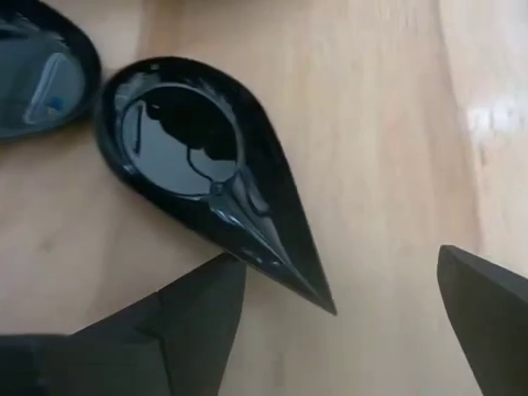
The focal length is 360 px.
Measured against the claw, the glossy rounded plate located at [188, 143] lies left.
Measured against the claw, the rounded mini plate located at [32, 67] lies left.
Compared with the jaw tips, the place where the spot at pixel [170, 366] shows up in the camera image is lower.
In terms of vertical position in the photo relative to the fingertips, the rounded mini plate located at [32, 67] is further up.
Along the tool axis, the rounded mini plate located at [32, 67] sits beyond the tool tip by 1.5 cm.
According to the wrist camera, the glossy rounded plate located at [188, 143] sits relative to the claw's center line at 3.5 cm up.
